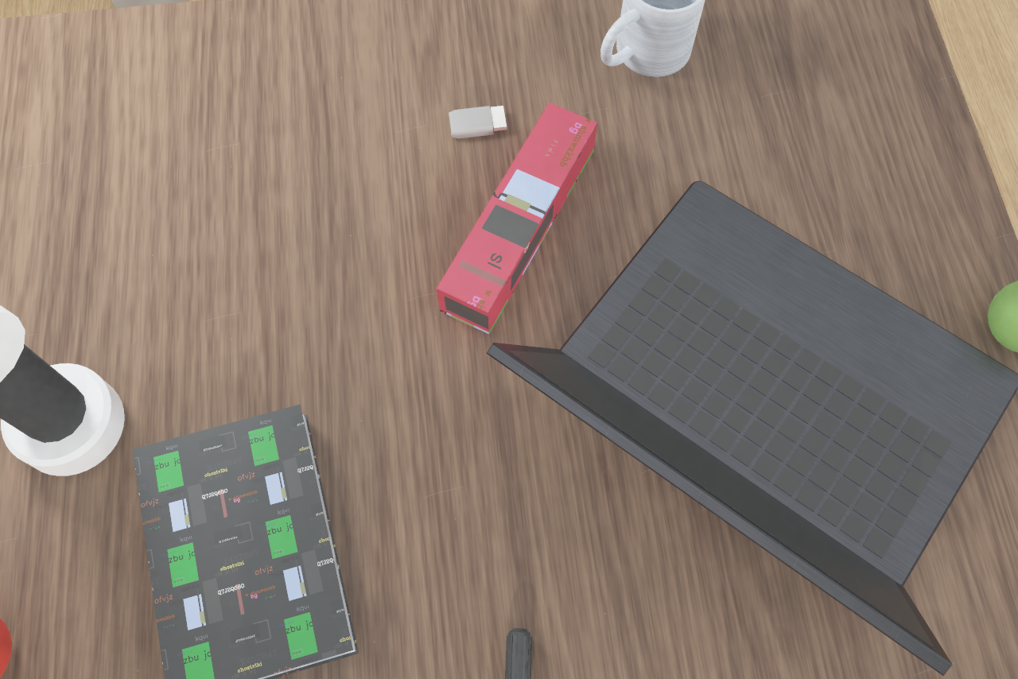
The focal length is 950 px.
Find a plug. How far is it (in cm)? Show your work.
Pixel: (476, 122)
Opposite edges: (450, 124), (505, 118)
Size in the image = √((505 - 450)² + (124 - 118)²) = 55 px
Real size ≈ 4.9 cm
Distance = focal length × real size / size in the image = 950 × 4.9 / 55 = 84.6 cm
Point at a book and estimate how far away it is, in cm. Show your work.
Pixel: (242, 551)
Opposite edges: (150, 571), (332, 531)
Size in the image = √((332 - 150)² + (571 - 531)²) = 186 px
Real size ≈ 13.1 cm
Distance = focal length × real size / size in the image = 950 × 13.1 / 186 = 66.9 cm
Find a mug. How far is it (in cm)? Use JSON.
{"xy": [653, 36], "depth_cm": 82.8}
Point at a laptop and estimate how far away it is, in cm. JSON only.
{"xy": [782, 401], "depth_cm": 73.8}
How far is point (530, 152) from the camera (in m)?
0.791
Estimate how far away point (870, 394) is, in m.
0.740
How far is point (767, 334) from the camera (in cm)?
76.0
